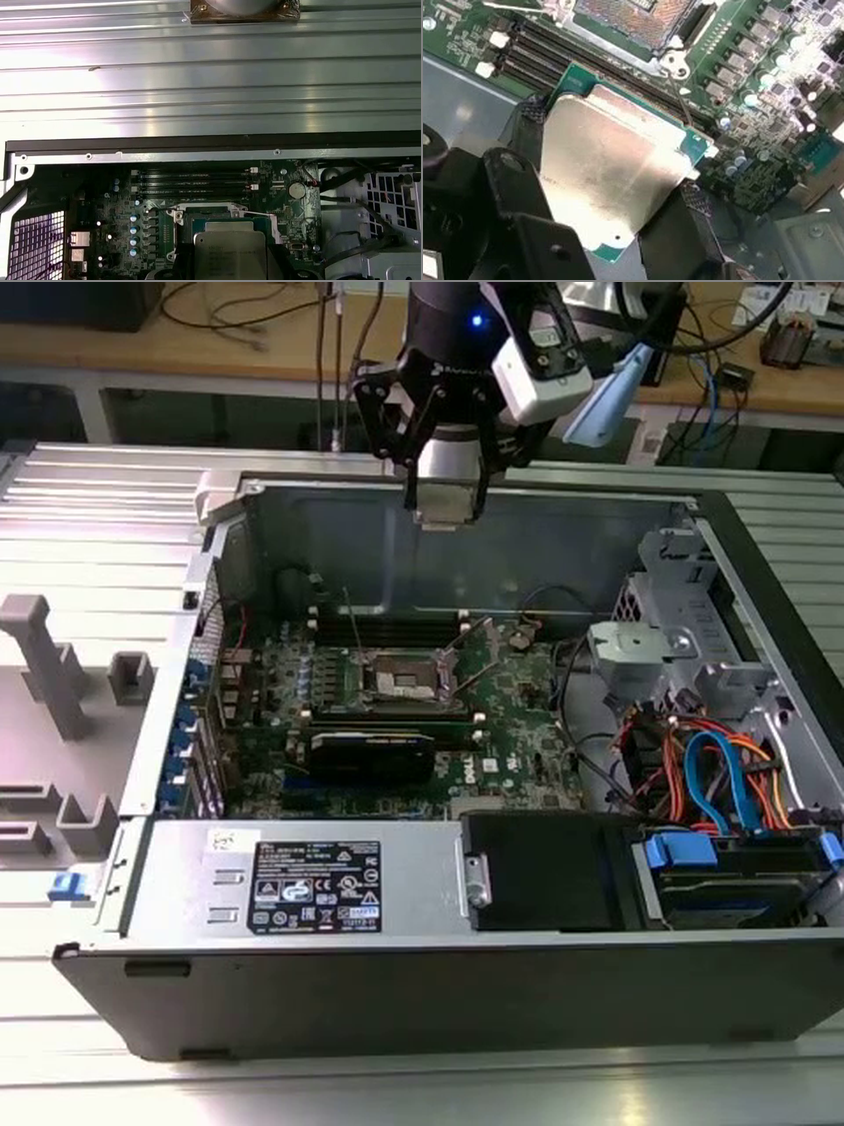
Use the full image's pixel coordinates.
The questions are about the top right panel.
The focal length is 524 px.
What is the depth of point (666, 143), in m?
0.151
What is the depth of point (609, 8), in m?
0.293
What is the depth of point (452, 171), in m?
0.114
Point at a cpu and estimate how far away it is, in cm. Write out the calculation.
Position in the image: (614, 167)
Edges: (542, 133), (661, 202)
Size in the image = √((661 − 542)² + (202 − 133)²) = 138 px
Actual size ≈ 4.1 cm
Distance from the camera = focal length × actual size ÷ size in the image = 524 × 4.1 ÷ 138 = 15.6 cm
